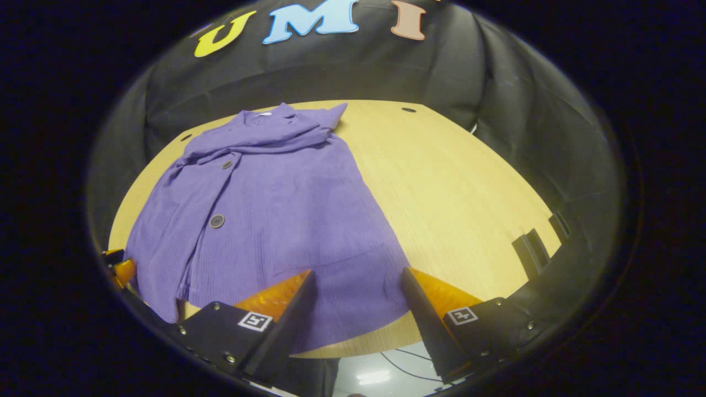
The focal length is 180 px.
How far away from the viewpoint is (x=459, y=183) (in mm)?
259

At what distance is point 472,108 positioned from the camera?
0.551 m

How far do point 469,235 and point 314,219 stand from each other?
0.192 m

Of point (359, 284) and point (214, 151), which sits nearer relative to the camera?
point (359, 284)

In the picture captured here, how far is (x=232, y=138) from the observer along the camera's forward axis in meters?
0.292

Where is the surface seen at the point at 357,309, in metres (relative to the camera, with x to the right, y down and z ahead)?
(0.003, 0.103, 0.126)

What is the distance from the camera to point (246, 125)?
388 mm

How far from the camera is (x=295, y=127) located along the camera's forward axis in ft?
0.959

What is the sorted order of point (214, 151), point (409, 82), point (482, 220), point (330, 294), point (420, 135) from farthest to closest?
1. point (409, 82)
2. point (420, 135)
3. point (214, 151)
4. point (482, 220)
5. point (330, 294)

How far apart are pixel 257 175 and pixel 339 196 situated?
0.138 meters

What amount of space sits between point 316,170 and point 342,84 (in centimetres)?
54.5

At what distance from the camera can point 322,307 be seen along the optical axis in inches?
4.94

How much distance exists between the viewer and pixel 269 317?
0.215 feet

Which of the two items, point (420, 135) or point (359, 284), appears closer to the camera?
point (359, 284)

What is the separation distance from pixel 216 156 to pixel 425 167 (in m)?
0.405

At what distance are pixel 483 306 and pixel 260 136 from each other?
38.9 centimetres

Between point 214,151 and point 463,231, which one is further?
point 214,151

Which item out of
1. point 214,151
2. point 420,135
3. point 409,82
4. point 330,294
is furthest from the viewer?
point 409,82

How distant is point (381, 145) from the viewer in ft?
1.078

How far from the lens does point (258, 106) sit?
0.540 m

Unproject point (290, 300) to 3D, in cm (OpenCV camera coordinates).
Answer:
(-4.0, 7.0, 9.2)

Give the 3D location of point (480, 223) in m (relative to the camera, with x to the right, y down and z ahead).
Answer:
(0.178, 0.032, 0.202)

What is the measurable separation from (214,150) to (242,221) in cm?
22.5
